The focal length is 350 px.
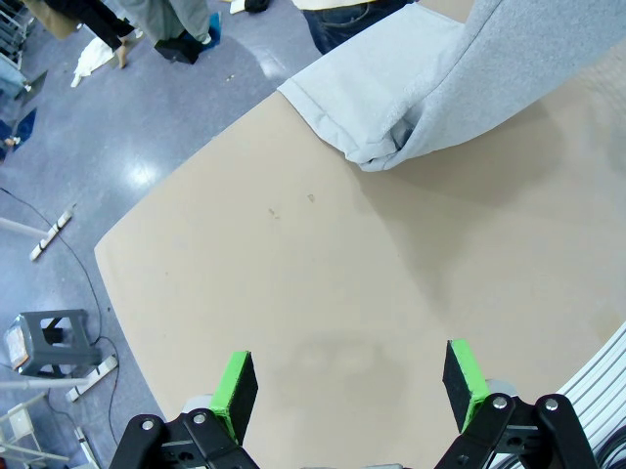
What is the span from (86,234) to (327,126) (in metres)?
1.782

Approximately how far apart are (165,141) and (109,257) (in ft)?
4.342

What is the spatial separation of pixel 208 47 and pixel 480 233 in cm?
193.0

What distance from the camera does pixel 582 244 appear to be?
36.2cm

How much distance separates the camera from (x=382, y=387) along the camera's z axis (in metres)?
0.394

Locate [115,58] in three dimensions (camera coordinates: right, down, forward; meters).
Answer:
(-1.376, -1.276, 1.991)

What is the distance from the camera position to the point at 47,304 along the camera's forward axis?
1713mm

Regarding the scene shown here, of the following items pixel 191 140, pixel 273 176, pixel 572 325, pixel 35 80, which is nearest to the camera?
pixel 572 325

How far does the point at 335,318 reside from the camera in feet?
1.402

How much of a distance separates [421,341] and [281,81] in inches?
59.16

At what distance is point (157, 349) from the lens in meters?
0.481

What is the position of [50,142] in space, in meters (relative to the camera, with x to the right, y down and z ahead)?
(-1.902, -0.708, 2.009)

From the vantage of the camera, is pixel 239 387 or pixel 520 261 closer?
pixel 239 387

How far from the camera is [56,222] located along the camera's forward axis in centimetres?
178.9

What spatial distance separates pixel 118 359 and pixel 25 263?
1129 mm

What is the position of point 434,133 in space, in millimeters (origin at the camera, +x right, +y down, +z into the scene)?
(122, -105, 326)

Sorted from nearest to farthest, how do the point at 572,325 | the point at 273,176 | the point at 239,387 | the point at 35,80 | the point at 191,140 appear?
the point at 239,387, the point at 572,325, the point at 273,176, the point at 191,140, the point at 35,80

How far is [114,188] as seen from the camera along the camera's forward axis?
1.713 m

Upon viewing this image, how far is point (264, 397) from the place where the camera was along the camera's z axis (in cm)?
42.7

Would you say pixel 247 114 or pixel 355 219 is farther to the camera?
pixel 247 114

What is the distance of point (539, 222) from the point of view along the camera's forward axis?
38.5cm

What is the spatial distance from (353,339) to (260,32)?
182.9 centimetres

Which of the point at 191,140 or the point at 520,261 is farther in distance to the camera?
the point at 191,140
